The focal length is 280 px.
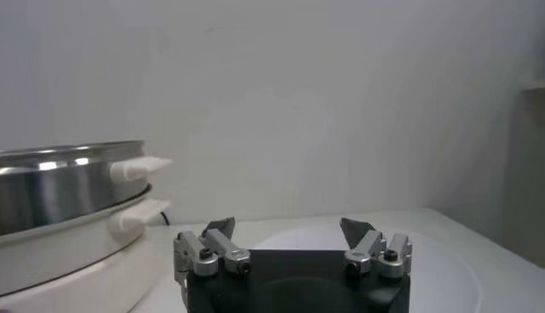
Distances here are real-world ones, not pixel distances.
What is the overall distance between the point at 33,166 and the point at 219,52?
0.471 m

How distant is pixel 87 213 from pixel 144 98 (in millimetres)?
429

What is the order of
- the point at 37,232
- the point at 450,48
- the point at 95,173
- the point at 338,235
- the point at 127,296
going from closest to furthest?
the point at 37,232 < the point at 95,173 < the point at 127,296 < the point at 338,235 < the point at 450,48

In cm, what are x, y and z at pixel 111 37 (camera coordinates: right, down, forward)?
(-38.8, -28.2, 65.1)

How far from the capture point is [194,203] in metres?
0.698

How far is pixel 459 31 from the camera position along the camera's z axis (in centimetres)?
62.7

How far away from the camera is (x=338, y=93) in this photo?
65.4 cm

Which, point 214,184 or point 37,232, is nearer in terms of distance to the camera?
point 37,232

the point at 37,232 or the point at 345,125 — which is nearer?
the point at 37,232

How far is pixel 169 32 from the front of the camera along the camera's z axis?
64.6cm

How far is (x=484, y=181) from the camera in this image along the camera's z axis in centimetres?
67.6

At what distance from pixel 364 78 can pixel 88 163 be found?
57.0 centimetres

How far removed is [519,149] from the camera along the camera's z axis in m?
0.662

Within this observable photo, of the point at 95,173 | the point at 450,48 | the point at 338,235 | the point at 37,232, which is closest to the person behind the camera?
the point at 37,232

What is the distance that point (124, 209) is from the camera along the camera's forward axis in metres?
0.351

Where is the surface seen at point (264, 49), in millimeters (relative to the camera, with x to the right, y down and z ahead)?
(-26, -251, 646)

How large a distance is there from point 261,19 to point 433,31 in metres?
0.392

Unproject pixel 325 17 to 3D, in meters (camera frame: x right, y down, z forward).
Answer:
(0.114, -0.319, 0.631)

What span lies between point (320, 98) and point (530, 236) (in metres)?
0.630

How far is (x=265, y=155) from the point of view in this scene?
0.679m

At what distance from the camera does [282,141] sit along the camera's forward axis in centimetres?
67.3

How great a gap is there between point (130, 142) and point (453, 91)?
68.3 cm
